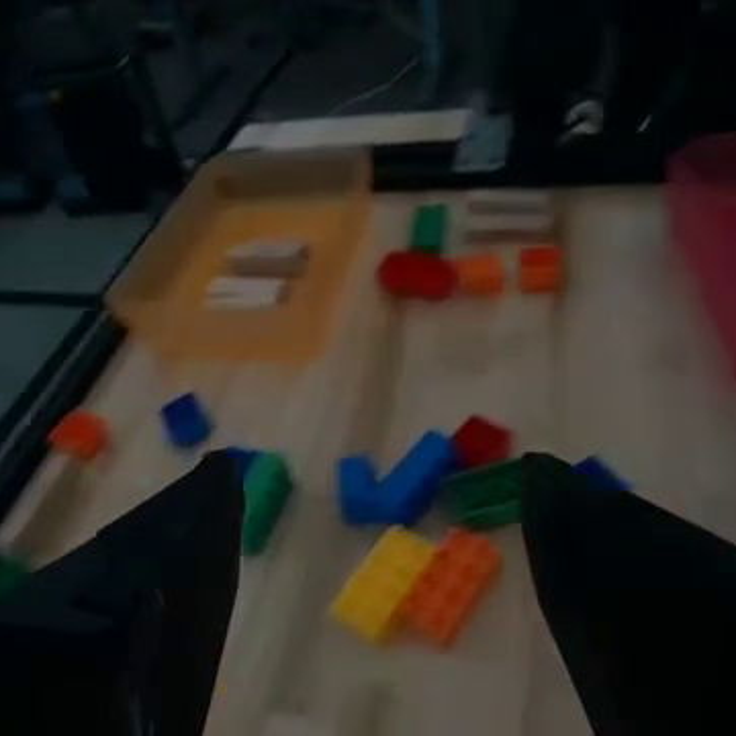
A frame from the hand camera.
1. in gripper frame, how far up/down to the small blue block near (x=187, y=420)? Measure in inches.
6.0 down
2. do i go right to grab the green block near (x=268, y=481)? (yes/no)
No.
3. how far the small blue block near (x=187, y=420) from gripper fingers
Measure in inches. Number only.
16.4
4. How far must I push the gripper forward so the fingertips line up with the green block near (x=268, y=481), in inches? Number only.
11.5
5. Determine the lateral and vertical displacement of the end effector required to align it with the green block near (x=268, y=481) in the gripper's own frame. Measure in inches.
2.0 left; 6.3 down
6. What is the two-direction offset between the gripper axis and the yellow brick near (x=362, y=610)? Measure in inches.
0.3 right; 7.8 down
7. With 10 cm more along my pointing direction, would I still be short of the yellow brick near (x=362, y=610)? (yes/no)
Yes.
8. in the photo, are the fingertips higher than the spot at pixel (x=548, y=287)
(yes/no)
No.
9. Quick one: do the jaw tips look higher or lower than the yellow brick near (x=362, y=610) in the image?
Higher.
